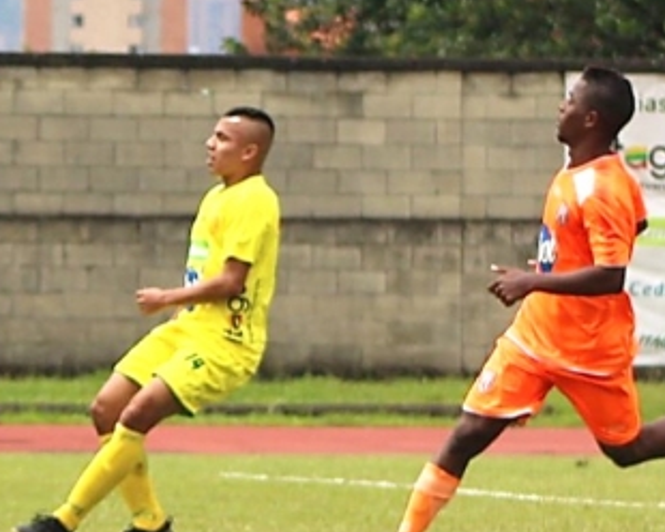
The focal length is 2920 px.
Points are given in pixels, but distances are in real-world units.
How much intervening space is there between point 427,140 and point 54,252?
3766mm

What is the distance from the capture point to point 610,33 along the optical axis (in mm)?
43710

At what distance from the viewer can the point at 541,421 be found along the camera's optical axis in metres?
25.7

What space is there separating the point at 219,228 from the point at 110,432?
1020mm

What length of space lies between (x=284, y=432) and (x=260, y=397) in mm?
2772

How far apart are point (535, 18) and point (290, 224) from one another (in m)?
17.1

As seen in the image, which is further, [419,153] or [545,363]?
[419,153]

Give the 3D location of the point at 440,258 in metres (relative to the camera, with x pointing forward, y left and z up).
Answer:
(28.37, -1.05, 0.07)

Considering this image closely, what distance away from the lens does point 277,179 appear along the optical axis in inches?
1113

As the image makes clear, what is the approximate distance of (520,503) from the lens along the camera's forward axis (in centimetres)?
1520

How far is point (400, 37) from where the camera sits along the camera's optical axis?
4880cm

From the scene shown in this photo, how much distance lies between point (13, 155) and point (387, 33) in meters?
23.5

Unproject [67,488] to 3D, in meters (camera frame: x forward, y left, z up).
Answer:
(16.58, 1.51, -1.27)

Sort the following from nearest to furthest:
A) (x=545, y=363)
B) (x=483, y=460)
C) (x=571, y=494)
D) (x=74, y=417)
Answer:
(x=545, y=363) → (x=571, y=494) → (x=483, y=460) → (x=74, y=417)

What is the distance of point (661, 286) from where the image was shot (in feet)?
91.5

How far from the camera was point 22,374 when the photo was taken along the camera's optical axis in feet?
92.4

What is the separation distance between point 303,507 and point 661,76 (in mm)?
13781

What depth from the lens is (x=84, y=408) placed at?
2576cm

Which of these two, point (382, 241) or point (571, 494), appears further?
point (382, 241)

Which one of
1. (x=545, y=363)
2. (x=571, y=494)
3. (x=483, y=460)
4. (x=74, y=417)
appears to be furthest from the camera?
(x=74, y=417)

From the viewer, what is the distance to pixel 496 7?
4484 cm

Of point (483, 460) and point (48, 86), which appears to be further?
point (48, 86)

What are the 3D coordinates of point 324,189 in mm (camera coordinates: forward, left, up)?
(28291, 73, 737)
